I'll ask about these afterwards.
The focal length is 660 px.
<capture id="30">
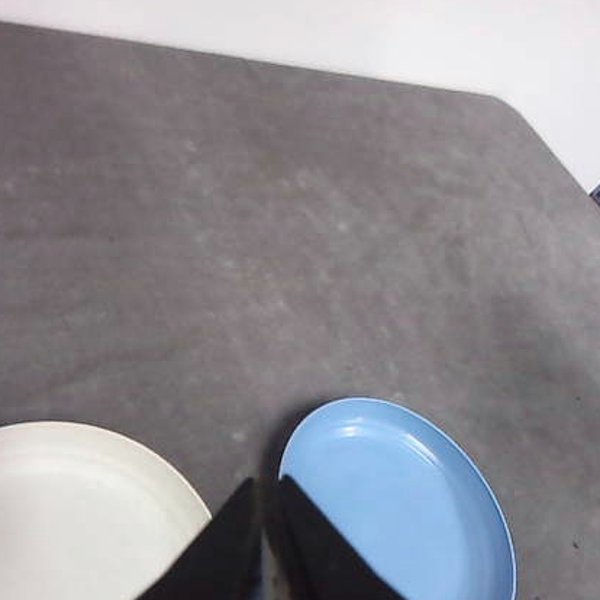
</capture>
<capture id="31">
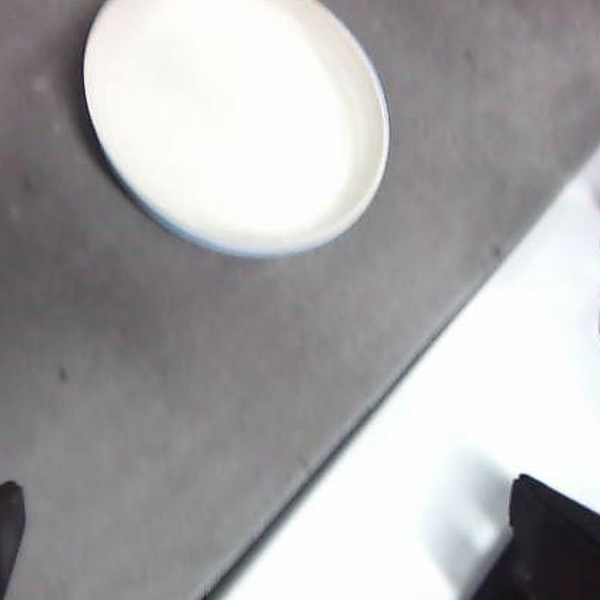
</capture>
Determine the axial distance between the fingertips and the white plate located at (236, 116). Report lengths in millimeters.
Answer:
364
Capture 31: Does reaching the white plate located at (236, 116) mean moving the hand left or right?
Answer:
left
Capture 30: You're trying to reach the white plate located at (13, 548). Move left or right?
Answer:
left
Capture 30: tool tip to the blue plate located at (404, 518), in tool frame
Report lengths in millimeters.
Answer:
right: 102, down: 235 and forward: 319
